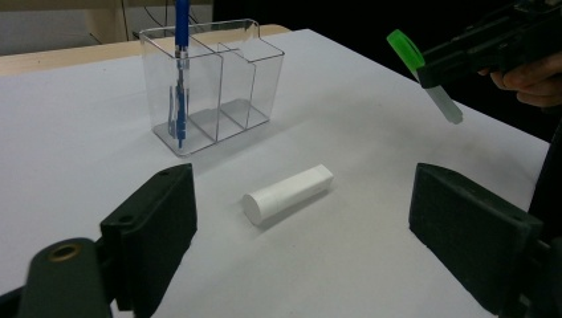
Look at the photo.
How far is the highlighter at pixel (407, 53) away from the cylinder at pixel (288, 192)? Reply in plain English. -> Best guess: 7.2 inches.
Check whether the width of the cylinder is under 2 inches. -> yes
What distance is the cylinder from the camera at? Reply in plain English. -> I'd say 9.6 inches.
